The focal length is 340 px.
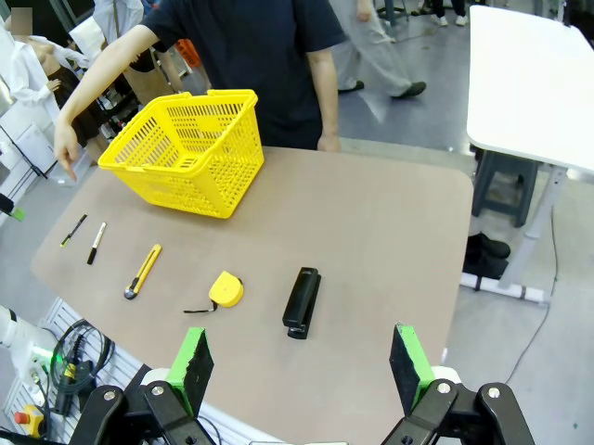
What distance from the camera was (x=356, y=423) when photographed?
0.436m

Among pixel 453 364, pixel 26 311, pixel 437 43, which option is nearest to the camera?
pixel 453 364

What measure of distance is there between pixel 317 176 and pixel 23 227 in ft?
11.817

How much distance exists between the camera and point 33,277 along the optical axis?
223.7 centimetres

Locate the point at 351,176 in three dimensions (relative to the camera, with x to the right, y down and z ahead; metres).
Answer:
(0.116, -0.121, 0.718)

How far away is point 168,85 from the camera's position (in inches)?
80.29

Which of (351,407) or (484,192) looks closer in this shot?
(351,407)

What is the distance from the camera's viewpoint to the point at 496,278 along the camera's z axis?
4.428ft

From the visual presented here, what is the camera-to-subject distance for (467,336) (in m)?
1.286

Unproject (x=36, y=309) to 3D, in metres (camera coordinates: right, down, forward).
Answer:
(-2.023, 0.596, 2.015)

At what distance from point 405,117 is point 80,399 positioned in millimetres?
2386

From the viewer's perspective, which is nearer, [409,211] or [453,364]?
[409,211]

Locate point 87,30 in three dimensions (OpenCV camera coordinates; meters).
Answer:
(-2.166, -2.089, 2.546)

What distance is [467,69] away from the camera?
2.416m

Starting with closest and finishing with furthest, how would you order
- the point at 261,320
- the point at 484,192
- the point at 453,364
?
1. the point at 261,320
2. the point at 453,364
3. the point at 484,192

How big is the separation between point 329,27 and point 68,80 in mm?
2017

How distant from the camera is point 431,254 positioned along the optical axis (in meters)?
0.564

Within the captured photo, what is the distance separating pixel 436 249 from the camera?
0.567m

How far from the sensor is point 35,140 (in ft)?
9.768

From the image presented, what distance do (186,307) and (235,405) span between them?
224 mm

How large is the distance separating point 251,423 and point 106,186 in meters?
0.871

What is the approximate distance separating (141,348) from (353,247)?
46.0 centimetres

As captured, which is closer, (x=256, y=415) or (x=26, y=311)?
(x=256, y=415)
